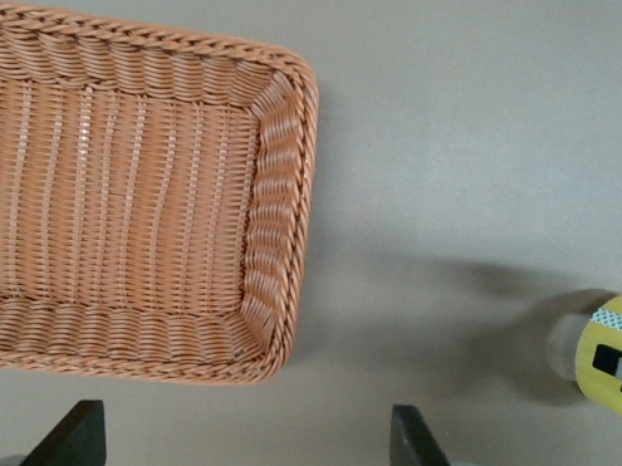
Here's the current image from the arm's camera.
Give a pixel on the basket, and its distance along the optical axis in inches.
(288, 191), 14.1 in
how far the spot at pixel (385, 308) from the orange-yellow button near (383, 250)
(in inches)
I can't answer that: there isn't an orange-yellow button in the photo.
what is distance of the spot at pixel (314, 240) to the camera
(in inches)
16.5 in, roughly.
